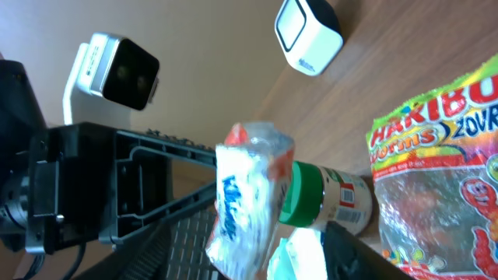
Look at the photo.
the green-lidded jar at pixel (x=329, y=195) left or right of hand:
right
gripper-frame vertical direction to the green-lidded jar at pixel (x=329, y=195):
down
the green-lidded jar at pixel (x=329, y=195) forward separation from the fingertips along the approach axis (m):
0.120
